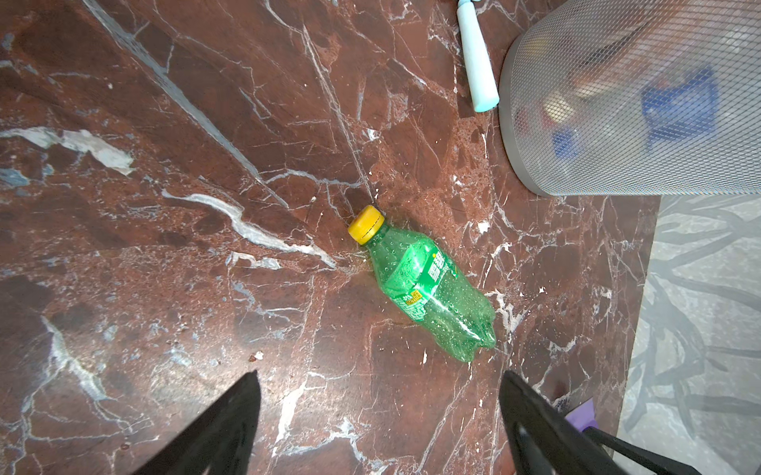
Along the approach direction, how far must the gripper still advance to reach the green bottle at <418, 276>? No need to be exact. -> Still 11 centimetres.
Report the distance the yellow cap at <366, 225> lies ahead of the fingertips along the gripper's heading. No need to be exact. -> Still 13 centimetres.
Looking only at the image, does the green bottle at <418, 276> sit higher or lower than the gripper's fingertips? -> In the image, the green bottle at <418, 276> appears higher than the gripper's fingertips.
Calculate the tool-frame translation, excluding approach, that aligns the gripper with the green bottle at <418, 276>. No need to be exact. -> You'd move 3 centimetres to the right and 3 centimetres down.
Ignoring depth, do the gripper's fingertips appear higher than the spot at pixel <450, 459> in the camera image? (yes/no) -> Yes.
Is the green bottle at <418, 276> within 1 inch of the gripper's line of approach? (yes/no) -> no
